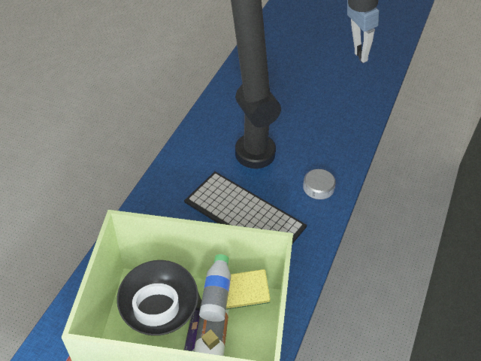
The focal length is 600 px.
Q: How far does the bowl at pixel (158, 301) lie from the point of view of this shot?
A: around 4.1 feet
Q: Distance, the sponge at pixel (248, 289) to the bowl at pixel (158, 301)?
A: around 0.6 feet
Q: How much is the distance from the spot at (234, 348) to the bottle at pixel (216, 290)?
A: around 0.7 feet
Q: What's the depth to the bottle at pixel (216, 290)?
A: around 3.9 feet
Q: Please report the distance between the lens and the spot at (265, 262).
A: around 4.4 feet
